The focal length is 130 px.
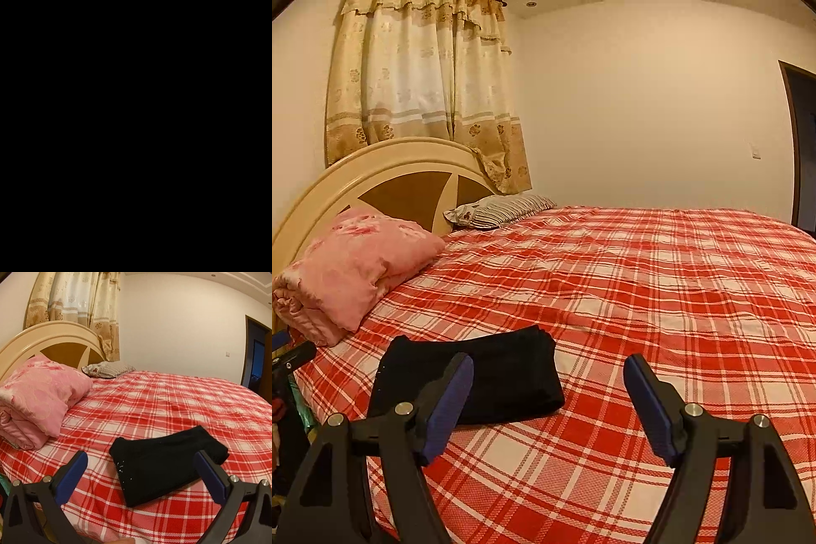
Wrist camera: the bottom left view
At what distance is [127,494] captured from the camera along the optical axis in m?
0.203

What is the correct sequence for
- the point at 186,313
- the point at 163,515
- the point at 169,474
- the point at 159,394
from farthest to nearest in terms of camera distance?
the point at 186,313, the point at 159,394, the point at 169,474, the point at 163,515

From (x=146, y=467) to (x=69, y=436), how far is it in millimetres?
268

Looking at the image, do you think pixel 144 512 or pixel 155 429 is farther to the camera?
pixel 155 429

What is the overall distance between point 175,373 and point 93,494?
7.562 ft

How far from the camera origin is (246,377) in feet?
10.000

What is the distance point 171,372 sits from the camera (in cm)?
221.9

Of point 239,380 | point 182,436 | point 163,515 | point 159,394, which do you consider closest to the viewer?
point 163,515

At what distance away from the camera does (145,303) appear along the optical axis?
1791mm

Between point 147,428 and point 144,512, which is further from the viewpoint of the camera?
point 147,428

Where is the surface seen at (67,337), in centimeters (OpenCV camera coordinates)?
(-55.1, -57.4, 80.9)

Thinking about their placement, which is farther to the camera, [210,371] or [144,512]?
[210,371]

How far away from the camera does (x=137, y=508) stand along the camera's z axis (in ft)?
0.637

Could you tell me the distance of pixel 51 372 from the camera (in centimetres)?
41.3

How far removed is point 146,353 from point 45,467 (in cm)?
225.1

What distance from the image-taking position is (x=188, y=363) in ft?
6.907

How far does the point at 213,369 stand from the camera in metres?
2.049

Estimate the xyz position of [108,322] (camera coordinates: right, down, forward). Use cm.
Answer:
(-36.1, -109.6, 134.6)

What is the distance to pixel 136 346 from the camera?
213.0 cm

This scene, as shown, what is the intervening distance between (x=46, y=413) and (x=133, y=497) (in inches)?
12.95

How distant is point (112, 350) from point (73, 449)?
1521mm

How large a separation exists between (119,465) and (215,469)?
0.216 m

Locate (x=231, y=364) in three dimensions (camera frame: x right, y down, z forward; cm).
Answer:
(186.1, -88.4, 191.0)
